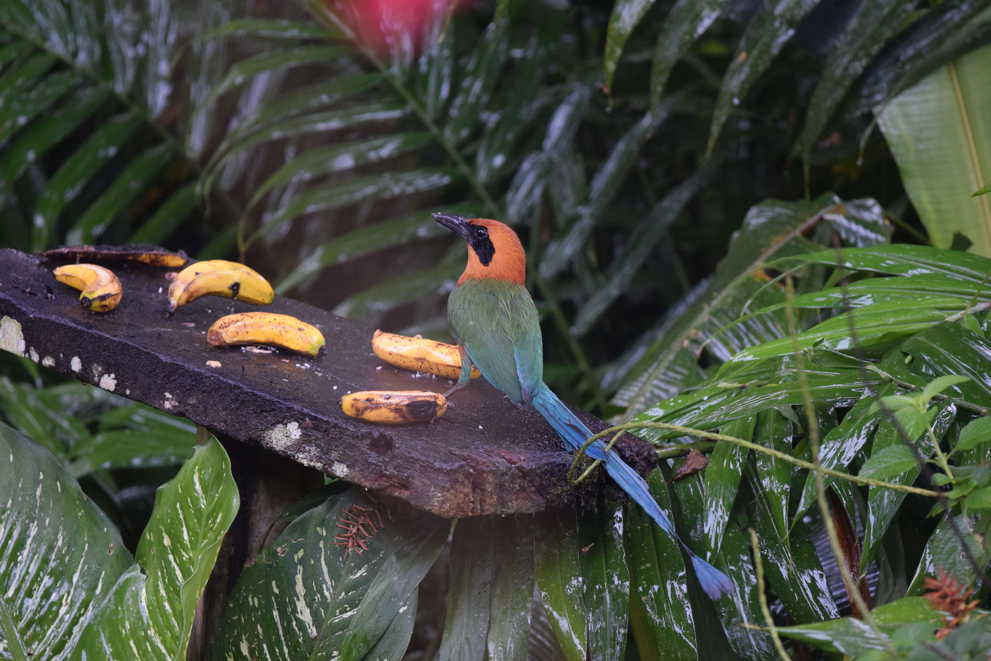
I need the actual distance from the ripe yellow banana at x=266, y=332 to the rufous motmot bird at x=519, y=356, not the on-screen one.
A) 249 mm
B) 129 mm
Answer: A) 249 mm
Compute the depth of the rufous motmot bird at x=519, y=356 in camera coordinates.
A) 1243 mm
B) 2047 mm
C) 3372 mm
D) 755 mm
Answer: D) 755 mm
If I'm looking through this camera, how far away is point x=773, y=238?
A) 646 mm
B) 1121 mm
C) 372 mm
D) 214 mm
Answer: B) 1121 mm
Depth estimate for point x=892, y=119, please.
A) 1084 mm
B) 2137 mm
Answer: A) 1084 mm
Looking at this photo, is point x=109, y=554 farther from the camera than point x=324, y=440?
A) No
B) Yes
Answer: B) Yes
What distance separates point x=324, y=440 from point x=109, y=554?
A) 284 mm
B) 2320 mm
C) 572 mm
D) 1151 mm
Answer: A) 284 mm
Please tell me the depth of the ripe yellow banana at x=266, y=332 as seen from the camera.
A) 180 mm
B) 826 mm
C) 386 mm
D) 84 mm
Answer: B) 826 mm
